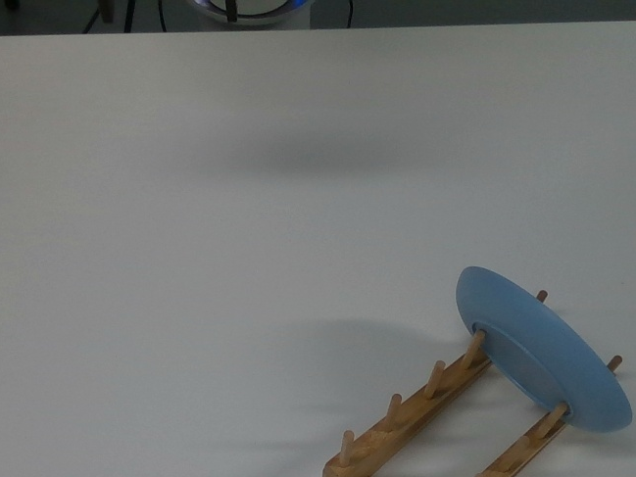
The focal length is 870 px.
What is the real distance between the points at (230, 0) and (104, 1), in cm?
9.2
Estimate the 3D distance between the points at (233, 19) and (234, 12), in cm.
0.7
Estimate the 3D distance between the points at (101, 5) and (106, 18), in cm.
1.2
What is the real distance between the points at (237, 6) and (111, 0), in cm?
9.6
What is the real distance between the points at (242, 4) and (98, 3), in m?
0.105
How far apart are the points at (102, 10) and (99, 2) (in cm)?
0.8
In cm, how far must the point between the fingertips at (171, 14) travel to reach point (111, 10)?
4.4
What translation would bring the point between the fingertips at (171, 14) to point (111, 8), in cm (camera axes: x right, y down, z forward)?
-4.3, -0.2, -0.7
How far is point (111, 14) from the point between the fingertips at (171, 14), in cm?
4.4
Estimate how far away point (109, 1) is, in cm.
64.8
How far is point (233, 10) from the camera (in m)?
0.646
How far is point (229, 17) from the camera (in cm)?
65.0
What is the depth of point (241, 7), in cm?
64.8
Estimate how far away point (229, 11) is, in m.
0.646
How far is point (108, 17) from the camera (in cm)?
64.7
